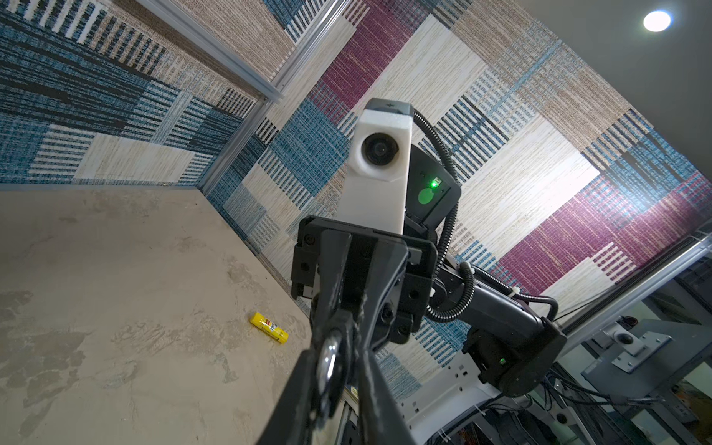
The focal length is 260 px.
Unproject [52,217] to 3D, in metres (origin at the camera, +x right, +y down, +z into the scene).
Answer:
(-0.521, -0.008, 0.404)

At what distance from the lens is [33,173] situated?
0.42 m

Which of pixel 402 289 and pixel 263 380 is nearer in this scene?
pixel 402 289

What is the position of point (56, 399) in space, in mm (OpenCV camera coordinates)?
(-353, 196, 282)

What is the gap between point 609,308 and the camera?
691 mm

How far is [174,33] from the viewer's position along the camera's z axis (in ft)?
1.49

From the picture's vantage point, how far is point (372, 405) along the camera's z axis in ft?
0.23

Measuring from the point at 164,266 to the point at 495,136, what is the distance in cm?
82.9

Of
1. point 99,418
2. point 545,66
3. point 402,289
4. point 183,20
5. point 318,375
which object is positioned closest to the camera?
point 318,375

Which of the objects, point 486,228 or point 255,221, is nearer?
point 486,228

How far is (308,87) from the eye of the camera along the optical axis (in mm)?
755

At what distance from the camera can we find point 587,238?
69.7cm

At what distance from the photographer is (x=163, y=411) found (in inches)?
14.00

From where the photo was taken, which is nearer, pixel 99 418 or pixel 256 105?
pixel 99 418

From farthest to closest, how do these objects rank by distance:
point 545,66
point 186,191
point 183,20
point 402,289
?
point 186,191 > point 545,66 > point 183,20 > point 402,289

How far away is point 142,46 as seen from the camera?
1.400ft

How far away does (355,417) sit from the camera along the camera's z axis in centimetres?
64.4

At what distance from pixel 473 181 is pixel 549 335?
1.382 ft

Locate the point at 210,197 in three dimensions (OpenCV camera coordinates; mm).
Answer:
(-503, -82, 855)

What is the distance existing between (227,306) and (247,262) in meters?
0.17

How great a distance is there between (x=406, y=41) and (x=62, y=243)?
33.21 inches

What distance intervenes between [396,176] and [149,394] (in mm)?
457

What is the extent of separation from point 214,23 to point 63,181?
427mm
